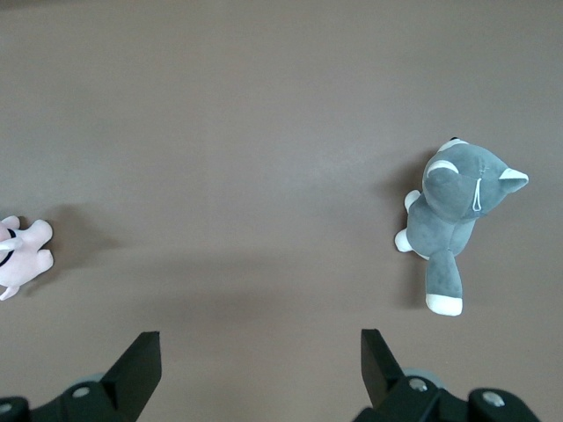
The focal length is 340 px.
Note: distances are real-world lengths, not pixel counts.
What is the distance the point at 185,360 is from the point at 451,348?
1.616 ft

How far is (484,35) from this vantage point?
0.610 meters

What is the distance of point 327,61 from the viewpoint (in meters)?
0.612

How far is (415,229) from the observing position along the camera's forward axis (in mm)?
562

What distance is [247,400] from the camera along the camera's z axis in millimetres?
628

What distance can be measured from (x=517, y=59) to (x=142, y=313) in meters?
0.826

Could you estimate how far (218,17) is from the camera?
61.1 centimetres

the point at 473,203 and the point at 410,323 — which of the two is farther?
the point at 410,323

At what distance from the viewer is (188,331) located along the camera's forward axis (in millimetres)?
624

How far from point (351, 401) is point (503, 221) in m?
0.434

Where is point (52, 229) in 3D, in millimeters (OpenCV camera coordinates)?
(-425, 32, 620)

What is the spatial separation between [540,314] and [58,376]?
2.947ft

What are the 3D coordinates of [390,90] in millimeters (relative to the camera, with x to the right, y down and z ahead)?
(193, -220, 613)

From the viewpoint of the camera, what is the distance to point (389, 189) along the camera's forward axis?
61.7cm

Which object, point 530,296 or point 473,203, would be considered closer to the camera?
point 473,203

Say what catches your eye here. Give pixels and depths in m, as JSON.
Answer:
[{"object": "pale plush animal", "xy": [22, 255], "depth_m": 0.558}, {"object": "dog", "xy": [453, 221], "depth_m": 0.508}]

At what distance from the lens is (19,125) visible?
61.6cm
